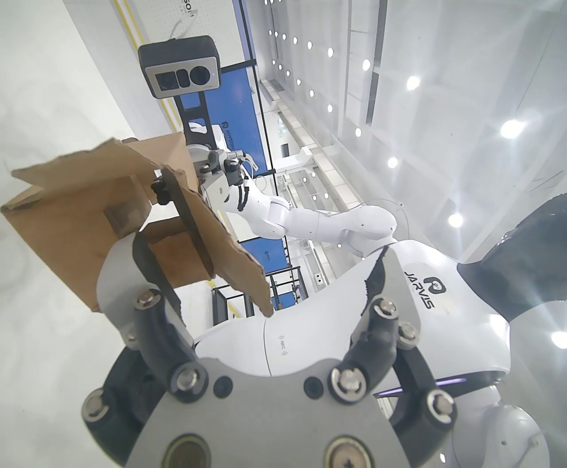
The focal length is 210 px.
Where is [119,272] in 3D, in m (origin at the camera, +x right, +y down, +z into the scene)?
(-0.058, 0.013, 0.080)

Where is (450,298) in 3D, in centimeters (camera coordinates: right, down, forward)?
(29.2, 9.9, 33.1)

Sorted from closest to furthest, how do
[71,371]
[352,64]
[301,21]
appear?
1. [71,371]
2. [352,64]
3. [301,21]

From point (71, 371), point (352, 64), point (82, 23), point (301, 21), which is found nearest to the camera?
point (71, 371)

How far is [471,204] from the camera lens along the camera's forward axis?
3.287 metres

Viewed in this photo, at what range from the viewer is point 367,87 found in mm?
4344

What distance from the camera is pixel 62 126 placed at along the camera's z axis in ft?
0.957

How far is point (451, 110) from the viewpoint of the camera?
121.32 inches

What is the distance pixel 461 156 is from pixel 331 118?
3506 millimetres

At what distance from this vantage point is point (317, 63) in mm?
5382

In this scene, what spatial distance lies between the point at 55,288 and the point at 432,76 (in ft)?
15.807

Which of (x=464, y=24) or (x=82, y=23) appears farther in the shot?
(x=464, y=24)

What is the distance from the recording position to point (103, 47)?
1.511 meters

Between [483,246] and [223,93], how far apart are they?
15.010 feet

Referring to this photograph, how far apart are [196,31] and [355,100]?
4.004 metres

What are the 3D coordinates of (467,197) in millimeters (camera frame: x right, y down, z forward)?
(3233, -666, 3309)

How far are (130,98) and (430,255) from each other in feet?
7.937

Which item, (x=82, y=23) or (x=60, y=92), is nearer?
(x=60, y=92)

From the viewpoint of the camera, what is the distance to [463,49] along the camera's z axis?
260.1 cm

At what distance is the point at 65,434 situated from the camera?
18.8cm

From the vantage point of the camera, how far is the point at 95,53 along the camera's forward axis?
1.384 metres

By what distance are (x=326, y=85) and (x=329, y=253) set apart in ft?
14.523
